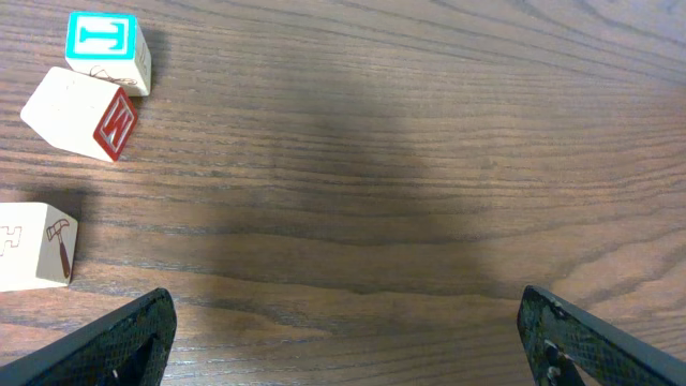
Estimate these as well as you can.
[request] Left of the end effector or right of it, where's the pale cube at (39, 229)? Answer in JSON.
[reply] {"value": "left"}
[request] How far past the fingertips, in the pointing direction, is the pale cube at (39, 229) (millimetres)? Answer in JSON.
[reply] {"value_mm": 46}
